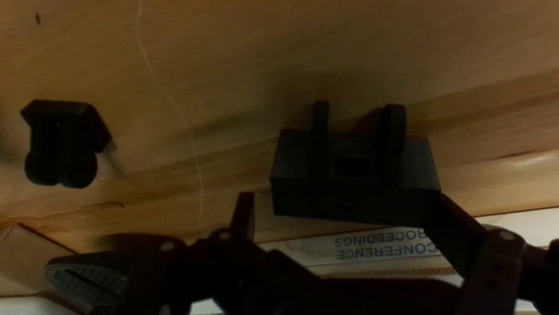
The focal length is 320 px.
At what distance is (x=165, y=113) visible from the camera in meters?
0.173

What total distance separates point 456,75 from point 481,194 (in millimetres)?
84

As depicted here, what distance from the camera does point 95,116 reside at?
0.180 m

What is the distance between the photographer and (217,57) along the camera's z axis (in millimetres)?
145

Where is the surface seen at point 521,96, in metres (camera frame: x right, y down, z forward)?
(0.104, -0.027, 0.138)

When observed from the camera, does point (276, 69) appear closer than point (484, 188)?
Yes

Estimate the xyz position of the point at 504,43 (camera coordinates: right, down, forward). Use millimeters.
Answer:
(86, -45, 124)

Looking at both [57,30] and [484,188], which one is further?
[484,188]

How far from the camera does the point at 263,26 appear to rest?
0.132m

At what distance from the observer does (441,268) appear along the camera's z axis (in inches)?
7.44

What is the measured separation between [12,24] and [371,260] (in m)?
0.231

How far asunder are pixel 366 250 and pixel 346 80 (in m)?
0.121

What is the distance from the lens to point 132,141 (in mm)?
194

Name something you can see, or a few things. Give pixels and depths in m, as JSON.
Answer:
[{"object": "black block", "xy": [353, 198], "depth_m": 0.147}, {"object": "smaller black bracket", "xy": [66, 142], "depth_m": 0.173}]

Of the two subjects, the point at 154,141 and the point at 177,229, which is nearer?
the point at 154,141

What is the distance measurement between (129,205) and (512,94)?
0.819 ft

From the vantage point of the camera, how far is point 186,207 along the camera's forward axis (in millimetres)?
236

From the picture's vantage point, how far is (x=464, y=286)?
0.083 m
